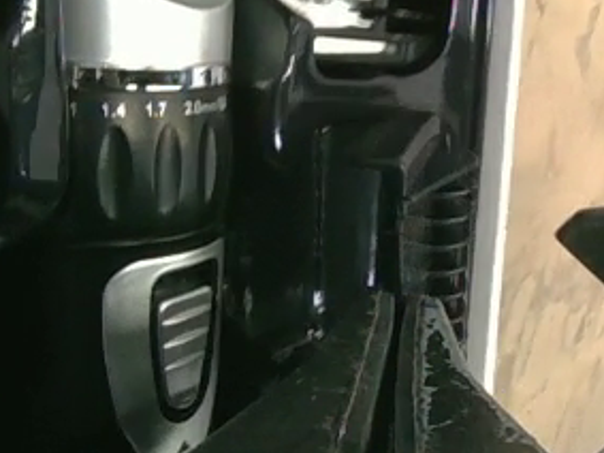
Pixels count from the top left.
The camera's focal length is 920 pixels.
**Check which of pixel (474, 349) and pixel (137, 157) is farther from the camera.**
Pixel (474, 349)

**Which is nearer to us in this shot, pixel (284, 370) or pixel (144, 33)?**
Pixel (144, 33)

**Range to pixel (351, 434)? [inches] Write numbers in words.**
Four inches

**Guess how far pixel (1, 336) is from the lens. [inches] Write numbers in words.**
Five inches

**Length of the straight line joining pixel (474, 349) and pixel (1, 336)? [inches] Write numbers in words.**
Five inches

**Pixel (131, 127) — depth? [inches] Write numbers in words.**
Five inches

